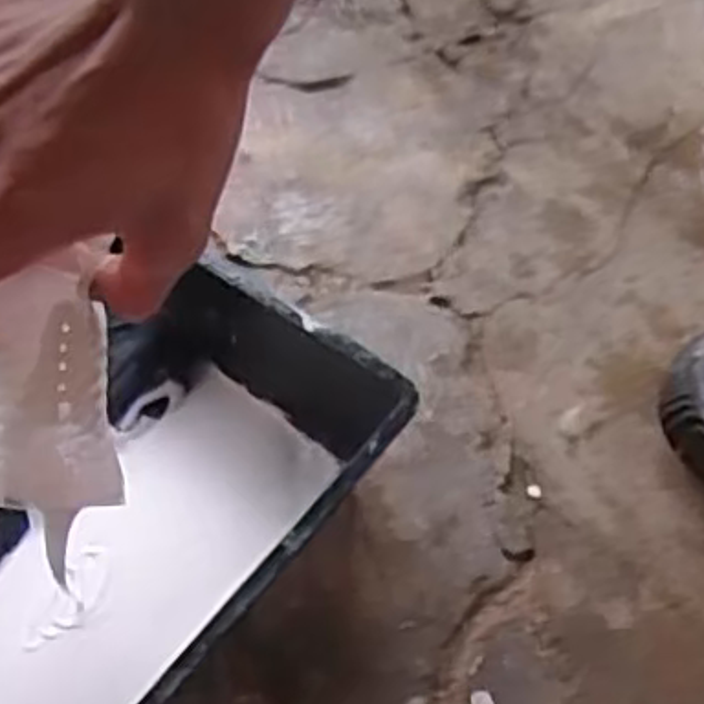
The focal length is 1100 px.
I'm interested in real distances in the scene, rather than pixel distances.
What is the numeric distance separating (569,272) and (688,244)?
0.070 meters

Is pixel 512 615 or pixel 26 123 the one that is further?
pixel 512 615

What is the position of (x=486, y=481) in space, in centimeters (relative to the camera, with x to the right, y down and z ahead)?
(6.4, 6.4, 55.1)

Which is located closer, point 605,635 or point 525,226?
point 605,635

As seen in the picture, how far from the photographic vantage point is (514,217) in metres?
0.656

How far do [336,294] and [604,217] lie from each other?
0.160 metres

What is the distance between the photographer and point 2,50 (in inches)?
12.98

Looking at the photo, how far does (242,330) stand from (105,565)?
12.6 cm

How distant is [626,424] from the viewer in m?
0.579

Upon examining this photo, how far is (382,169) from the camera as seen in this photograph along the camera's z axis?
663 millimetres

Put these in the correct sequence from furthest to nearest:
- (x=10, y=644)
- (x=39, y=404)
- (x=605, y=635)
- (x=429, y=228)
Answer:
(x=429, y=228) → (x=605, y=635) → (x=10, y=644) → (x=39, y=404)

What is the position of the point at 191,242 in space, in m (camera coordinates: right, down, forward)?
(-0.053, -0.035, 0.367)

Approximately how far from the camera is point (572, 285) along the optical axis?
629 mm

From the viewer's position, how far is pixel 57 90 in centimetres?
32.6

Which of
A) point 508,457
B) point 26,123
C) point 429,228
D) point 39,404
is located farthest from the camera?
point 429,228

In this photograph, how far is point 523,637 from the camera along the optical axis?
505 mm

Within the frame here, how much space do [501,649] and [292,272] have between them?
233mm

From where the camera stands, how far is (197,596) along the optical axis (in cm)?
48.7

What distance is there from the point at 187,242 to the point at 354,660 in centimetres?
22.0

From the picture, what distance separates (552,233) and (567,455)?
0.143 metres

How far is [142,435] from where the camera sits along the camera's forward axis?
0.515m

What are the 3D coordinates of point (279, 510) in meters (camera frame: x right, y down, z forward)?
(-0.034, 0.075, 0.521)

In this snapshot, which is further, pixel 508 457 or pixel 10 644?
pixel 508 457
